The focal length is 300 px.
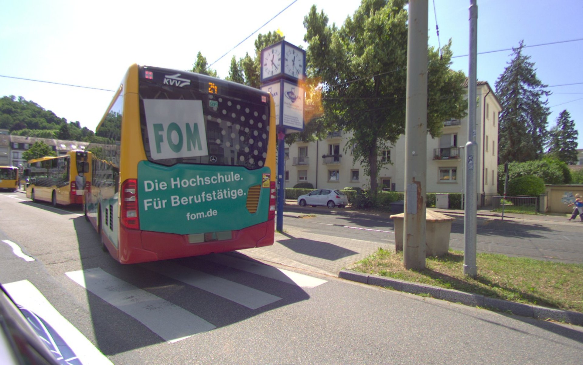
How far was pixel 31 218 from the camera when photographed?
469 inches

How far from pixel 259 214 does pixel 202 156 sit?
134cm

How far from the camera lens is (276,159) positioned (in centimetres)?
536

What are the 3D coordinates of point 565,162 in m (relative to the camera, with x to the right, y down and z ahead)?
(41.07, -2.66, 44.67)

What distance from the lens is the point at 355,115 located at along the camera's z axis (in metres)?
19.0

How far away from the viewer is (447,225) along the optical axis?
6115 millimetres

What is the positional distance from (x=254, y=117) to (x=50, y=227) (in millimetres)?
8621

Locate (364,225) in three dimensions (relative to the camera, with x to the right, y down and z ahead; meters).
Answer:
(3.17, 1.74, 12.35)

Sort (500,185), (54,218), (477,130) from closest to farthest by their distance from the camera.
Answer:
(477,130) → (54,218) → (500,185)

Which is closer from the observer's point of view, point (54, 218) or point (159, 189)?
point (159, 189)

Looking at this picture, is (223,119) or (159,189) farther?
(223,119)

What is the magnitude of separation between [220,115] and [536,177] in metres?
32.1

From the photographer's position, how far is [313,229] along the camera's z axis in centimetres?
1091

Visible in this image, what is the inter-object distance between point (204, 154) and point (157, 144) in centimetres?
68

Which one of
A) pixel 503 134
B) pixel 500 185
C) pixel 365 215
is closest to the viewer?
pixel 365 215

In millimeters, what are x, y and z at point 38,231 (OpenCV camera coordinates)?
(-7339, 1421, 8951)

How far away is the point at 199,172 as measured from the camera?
450 cm

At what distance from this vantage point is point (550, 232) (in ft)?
38.2

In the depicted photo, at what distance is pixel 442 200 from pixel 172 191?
23476mm

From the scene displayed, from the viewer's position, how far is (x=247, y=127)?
16.5ft

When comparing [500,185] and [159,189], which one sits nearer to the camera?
[159,189]

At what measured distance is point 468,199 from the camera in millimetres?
4454

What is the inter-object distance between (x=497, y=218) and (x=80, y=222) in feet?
68.0
